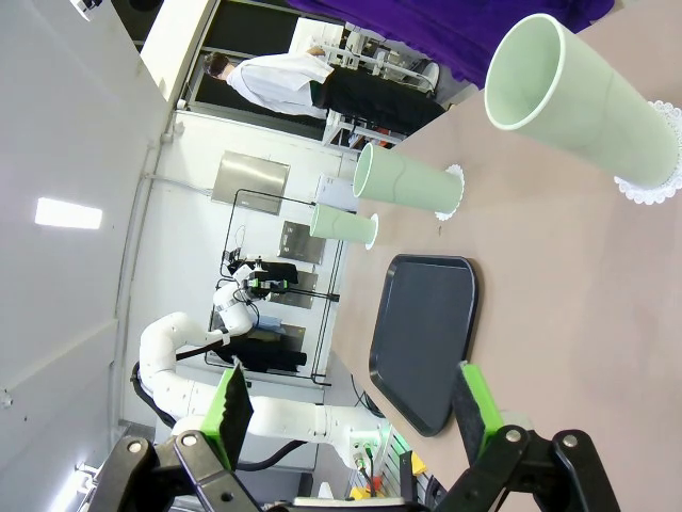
1. Determine the distance from the surface at (197,259) to the surface at (269,362). Use feet. Tell me briefly.
Just about 4.6 ft.
2. Which sits closer to the camera, the surface at (512,102) or the surface at (119,191), in this frame? Tell me briefly.
That's the surface at (512,102).
3. Tell me how far into the scene the surface at (104,440) sits, measured from the camera. Use feet. Tell me briefly.
12.4 ft from the camera.
4. Say the depth of the surface at (77,240). Use feet. Tell me briefly.
I'd estimate 9.1 ft.
